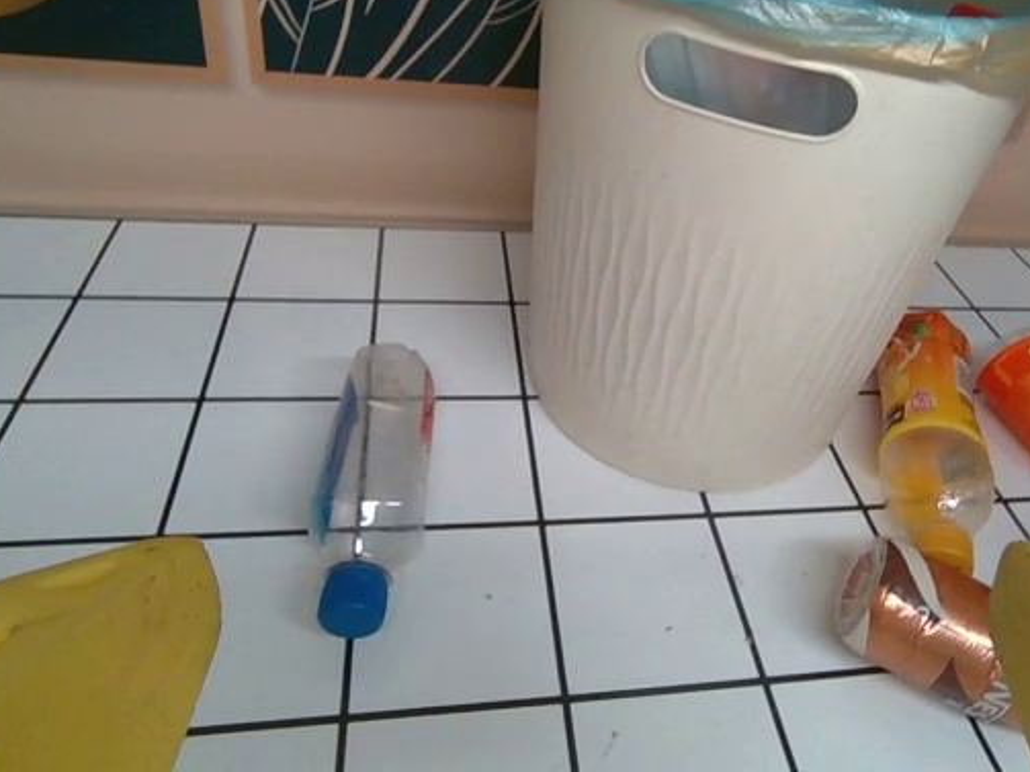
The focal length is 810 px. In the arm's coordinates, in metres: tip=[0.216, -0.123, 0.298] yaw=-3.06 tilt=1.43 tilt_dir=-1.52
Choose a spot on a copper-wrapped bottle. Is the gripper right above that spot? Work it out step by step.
Copper-wrapped bottle: pixel (924, 619)
Where the gripper would land: below the image
Gap right in the image: about 0.192 m
Gap up in the image: about 0.161 m
Image right, in the arm's axes = (cos(yaw), sin(yaw)) = (cos(-3.06), sin(-3.06)) = (-0.997, -0.082)
Image up, in the arm's axes = (-sin(yaw), cos(yaw)) = (0.082, -0.997)
Move = gap right * image right + gap up * image up = 0.192 * (-0.997, -0.082) + 0.161 * (0.082, -0.997) = (-0.178, -0.176) m
New position = tip + move = (0.216, -0.123) + (-0.178, -0.176) = (0.038, -0.299) m
Length of the move = sqrt((-0.178)^2 + (-0.176)^2) = 0.250 m
Lined up (within 0.02 m)? 0.250 >= 0.02, so no
